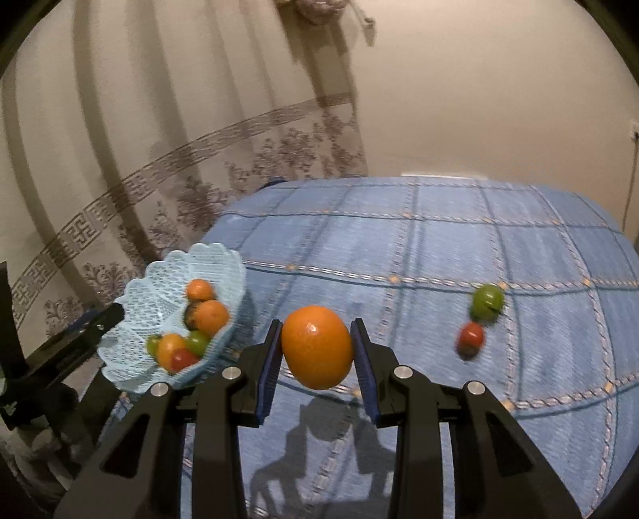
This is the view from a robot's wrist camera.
Query: closer to camera: the surface at x=269, y=221 or the surface at x=439, y=350?
Result: the surface at x=439, y=350
Query: Based on this photo, what's the distance between the surface at x=269, y=221 and the surface at x=124, y=330 (cm)?
Result: 29.2 cm
Query: Between the surface at x=338, y=175 and the surface at x=475, y=193, which is at greater depth?
Result: the surface at x=338, y=175
Query: I want to know how far the surface at x=344, y=176 is from the camera. [cm]
Result: 110.4 cm
Query: Could you estimate how far the surface at x=460, y=144 is from the camera (cm)?
Result: 80.9 cm
